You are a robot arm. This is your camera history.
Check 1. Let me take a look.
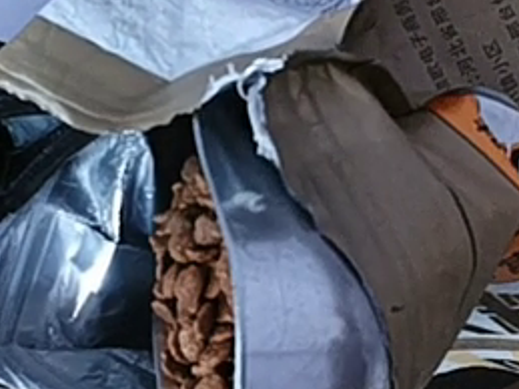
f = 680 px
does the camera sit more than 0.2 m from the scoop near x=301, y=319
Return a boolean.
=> False
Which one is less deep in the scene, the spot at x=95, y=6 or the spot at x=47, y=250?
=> It looks like the spot at x=95, y=6 is nearer.
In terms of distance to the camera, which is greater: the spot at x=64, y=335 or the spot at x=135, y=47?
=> The spot at x=64, y=335, it's more distant.
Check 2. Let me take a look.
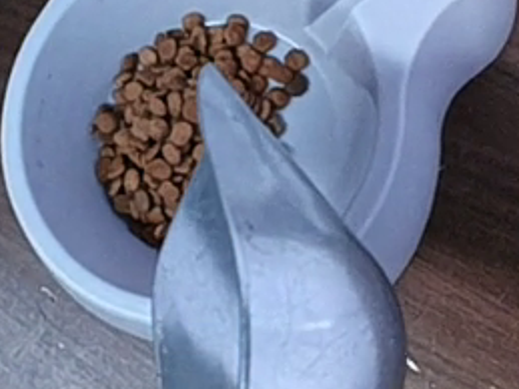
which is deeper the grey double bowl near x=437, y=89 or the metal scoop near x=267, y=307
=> The more distant is the grey double bowl.
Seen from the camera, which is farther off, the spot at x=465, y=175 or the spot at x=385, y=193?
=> Looks like the spot at x=465, y=175.
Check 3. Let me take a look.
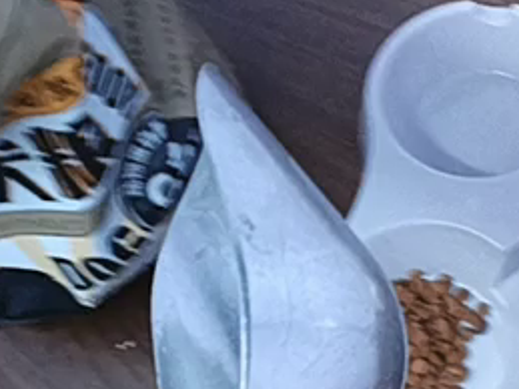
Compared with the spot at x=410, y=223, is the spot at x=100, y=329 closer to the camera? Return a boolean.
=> False
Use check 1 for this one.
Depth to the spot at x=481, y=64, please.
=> 0.201 m from the camera.
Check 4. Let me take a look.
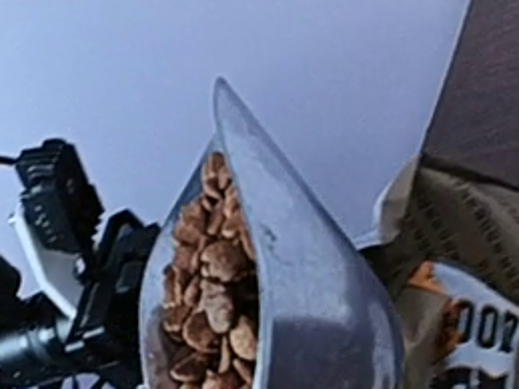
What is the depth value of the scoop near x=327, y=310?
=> Its depth is about 0.100 m.
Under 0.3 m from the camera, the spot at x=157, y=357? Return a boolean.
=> True
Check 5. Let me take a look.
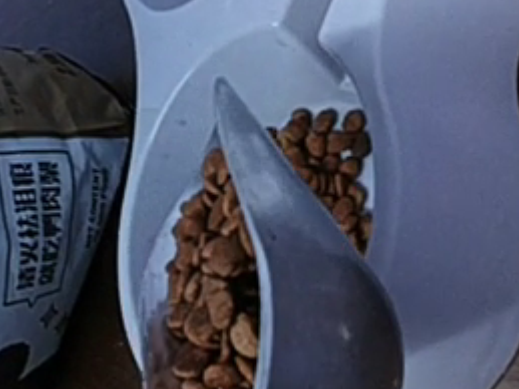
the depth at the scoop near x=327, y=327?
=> 0.097 m, roughly.
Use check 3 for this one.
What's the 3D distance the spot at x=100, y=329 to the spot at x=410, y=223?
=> Just about 0.220 m.
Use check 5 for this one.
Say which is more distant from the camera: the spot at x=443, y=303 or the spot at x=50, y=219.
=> The spot at x=50, y=219 is the more distant one.
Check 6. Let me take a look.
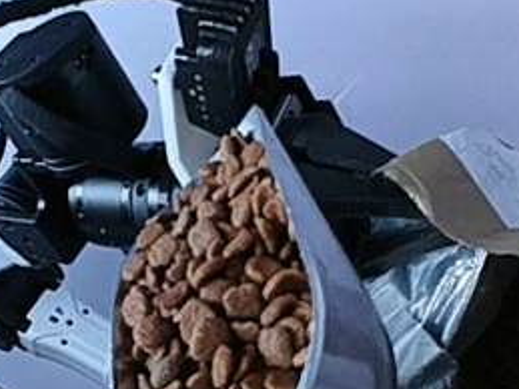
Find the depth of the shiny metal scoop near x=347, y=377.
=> 0.100 m, roughly.
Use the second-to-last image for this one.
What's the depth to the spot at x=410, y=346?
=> Depth: 0.167 m.
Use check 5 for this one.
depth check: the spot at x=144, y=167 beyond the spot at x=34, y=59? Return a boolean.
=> False
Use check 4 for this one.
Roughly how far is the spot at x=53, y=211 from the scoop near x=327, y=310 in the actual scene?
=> roughly 0.235 m
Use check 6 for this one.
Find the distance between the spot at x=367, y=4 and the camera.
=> Roughly 0.727 m.
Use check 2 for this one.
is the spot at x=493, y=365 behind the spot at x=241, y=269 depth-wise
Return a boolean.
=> True
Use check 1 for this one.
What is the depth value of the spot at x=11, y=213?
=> Somewhere near 0.226 m.
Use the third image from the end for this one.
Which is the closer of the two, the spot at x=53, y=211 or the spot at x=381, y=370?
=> The spot at x=381, y=370 is the nearer one.
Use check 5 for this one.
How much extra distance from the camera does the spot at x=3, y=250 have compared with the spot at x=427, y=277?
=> The spot at x=3, y=250 is 0.138 m farther back.
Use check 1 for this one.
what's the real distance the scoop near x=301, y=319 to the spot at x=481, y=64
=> Roughly 0.129 m.
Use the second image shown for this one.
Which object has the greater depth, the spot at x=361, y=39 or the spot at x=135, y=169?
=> It would be the spot at x=135, y=169.
